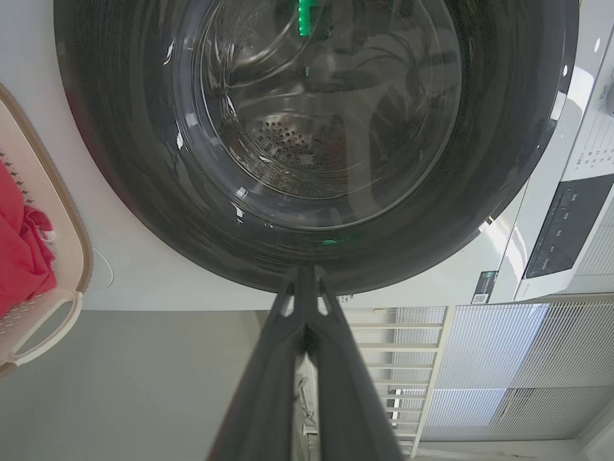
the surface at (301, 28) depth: 32 centimetres.
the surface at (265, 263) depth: 42 centimetres.
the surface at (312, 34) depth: 32 centimetres.
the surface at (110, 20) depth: 27 centimetres.
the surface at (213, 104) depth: 36 centimetres.
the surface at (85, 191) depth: 40 centimetres.
